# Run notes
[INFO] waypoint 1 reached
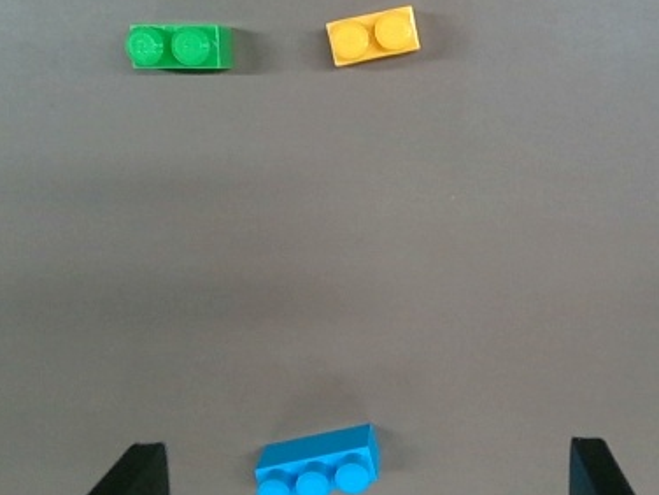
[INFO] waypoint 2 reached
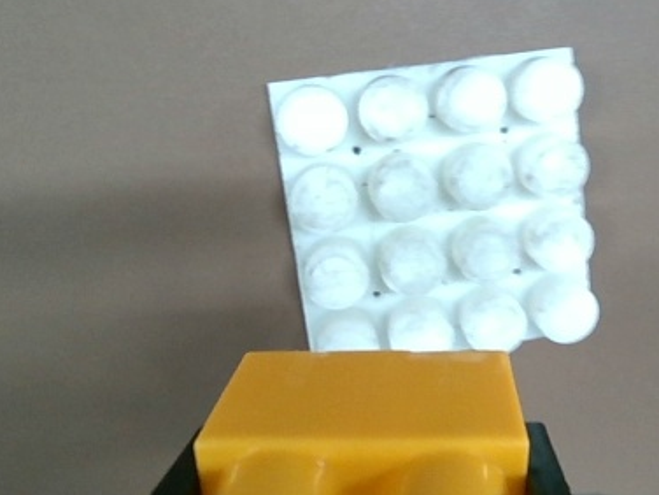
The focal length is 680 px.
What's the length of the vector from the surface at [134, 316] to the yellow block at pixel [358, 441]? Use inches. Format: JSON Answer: {"value_in": 7.7}
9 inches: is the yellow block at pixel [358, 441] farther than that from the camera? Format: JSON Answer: {"value": false}
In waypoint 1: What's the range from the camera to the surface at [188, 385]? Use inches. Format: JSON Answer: {"value_in": 23.6}
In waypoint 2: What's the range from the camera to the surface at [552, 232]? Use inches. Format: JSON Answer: {"value_in": 10.9}
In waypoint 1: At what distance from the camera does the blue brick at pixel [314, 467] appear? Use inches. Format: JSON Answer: {"value_in": 22.0}
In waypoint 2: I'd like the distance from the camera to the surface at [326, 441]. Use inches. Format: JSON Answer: {"value_in": 5.1}
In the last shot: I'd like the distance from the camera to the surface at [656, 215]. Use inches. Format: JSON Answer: {"value_in": 11.7}
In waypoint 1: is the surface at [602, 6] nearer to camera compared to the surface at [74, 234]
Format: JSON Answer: {"value": true}
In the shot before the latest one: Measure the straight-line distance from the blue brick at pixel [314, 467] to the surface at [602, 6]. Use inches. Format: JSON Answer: {"value_in": 16.7}
